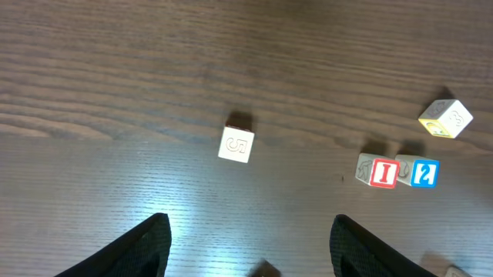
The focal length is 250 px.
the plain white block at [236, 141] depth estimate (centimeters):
24.1
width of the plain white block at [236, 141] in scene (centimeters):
3.0
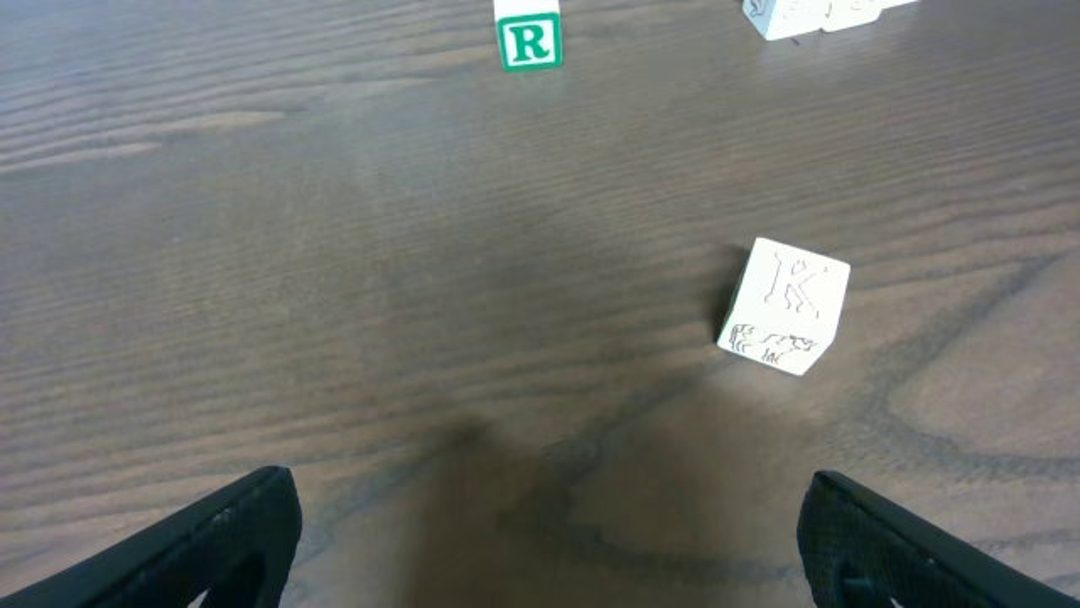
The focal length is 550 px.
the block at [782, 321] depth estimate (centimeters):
16.8
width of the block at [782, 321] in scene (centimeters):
3.2
